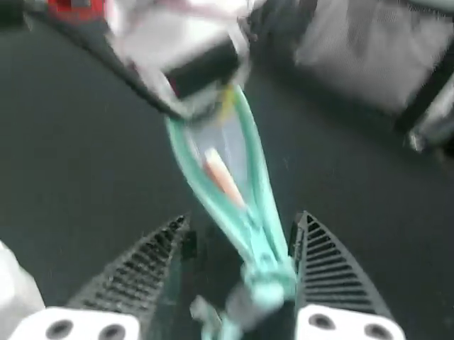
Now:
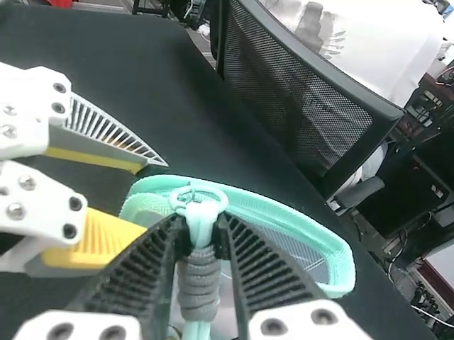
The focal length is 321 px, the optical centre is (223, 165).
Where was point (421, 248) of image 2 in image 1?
out of view
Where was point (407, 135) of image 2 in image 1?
out of view
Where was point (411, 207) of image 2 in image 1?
out of view
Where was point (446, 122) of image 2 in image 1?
out of view
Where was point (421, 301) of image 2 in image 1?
out of view
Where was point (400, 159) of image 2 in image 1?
out of view
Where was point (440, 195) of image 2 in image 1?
out of view
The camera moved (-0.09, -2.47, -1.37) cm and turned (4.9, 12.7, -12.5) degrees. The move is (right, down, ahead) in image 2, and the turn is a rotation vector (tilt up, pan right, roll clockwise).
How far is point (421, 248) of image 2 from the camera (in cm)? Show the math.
Same point in image 1: out of view, so can't triangulate
Depth ≈ 126.0 cm
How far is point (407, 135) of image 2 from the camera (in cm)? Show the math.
Same point in image 1: out of view, so can't triangulate
Depth ≈ 116.3 cm
